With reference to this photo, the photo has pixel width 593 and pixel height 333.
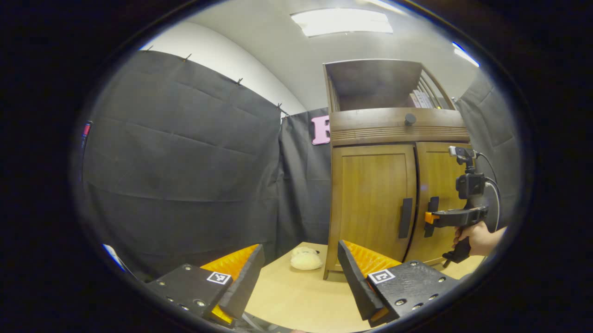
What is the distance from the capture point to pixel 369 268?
7.0cm

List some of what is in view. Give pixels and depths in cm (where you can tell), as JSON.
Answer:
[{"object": "black vertical handle", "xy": [406, 217]}, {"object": "wooden shoe cabinet", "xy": [370, 194]}, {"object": "light wooden table", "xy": [296, 296]}, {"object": "round knob", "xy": [410, 119], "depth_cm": 19.7}]

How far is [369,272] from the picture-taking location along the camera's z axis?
0.065 m

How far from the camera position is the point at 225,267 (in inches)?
2.91
